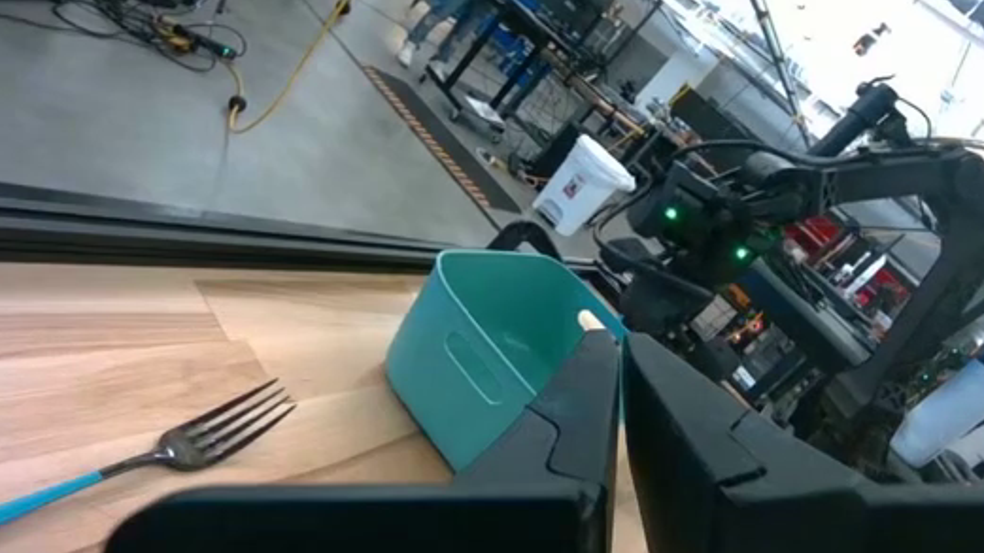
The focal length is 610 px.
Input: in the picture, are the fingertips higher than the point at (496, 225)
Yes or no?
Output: no
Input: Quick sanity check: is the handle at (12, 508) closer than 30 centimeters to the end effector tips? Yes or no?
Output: yes
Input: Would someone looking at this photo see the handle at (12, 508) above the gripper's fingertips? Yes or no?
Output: no
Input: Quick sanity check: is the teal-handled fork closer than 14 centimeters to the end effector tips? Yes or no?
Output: no
